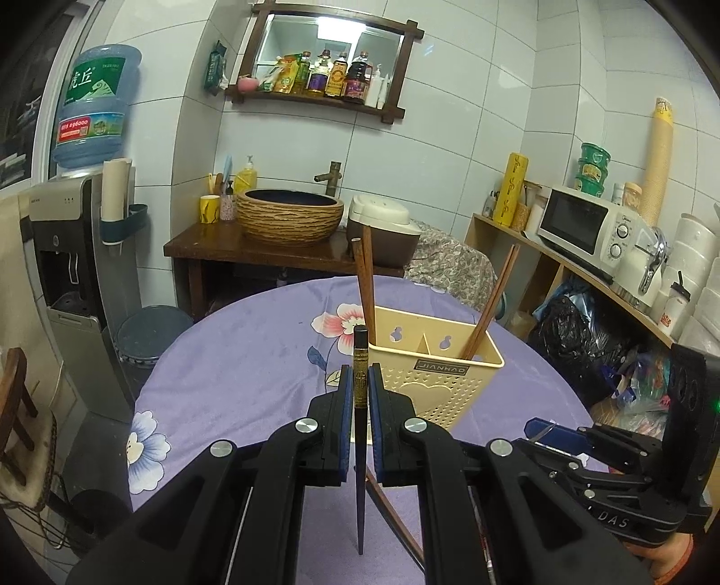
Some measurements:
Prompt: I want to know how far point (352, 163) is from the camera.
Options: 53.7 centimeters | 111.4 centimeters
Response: 111.4 centimeters

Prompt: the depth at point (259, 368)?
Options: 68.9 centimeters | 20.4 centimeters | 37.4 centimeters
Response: 37.4 centimeters

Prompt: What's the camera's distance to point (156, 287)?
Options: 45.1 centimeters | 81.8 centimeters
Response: 81.8 centimeters

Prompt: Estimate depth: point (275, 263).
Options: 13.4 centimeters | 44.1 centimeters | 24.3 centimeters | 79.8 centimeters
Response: 79.8 centimeters

